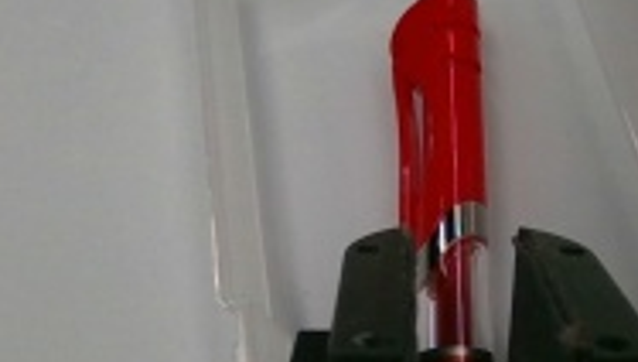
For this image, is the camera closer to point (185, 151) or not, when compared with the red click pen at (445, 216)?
No.
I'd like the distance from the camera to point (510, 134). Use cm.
13.2 cm.
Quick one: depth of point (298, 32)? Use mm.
153 mm.
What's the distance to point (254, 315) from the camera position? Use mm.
127 mm.
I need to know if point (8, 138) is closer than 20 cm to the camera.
Yes.
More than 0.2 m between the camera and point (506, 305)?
No.
